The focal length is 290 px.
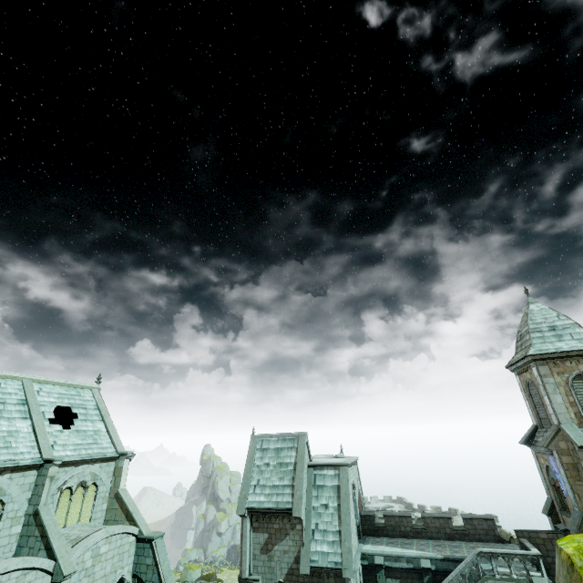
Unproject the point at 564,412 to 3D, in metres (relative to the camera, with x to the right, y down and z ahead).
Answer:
(19.38, 8.57, 20.70)

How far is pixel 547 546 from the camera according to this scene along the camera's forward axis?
781 inches

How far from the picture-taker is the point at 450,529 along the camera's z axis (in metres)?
24.4

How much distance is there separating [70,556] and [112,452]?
25.5ft

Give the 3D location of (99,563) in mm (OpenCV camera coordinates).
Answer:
(-11769, 16689, 17891)

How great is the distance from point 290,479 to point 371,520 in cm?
916

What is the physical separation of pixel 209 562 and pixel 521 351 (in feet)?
265

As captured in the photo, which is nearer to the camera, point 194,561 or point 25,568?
point 25,568

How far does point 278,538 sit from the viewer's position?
22375mm

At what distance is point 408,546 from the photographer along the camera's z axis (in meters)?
23.4

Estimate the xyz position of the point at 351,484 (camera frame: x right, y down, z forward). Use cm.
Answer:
(522, 1686, 2552)

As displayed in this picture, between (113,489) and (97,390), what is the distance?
919 cm

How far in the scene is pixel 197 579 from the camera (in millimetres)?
47969

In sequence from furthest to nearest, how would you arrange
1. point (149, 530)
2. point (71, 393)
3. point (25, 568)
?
point (71, 393)
point (149, 530)
point (25, 568)

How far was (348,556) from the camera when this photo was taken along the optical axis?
20.4 meters

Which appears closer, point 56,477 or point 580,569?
point 580,569

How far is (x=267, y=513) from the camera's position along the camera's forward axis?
75.6ft

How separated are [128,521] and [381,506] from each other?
7166 cm

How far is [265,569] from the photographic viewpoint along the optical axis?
21844 mm

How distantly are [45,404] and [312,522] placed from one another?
22.5m

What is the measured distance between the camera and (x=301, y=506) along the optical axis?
22.3m

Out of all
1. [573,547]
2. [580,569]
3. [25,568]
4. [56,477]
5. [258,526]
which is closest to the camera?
[580,569]

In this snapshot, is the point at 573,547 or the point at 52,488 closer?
the point at 573,547
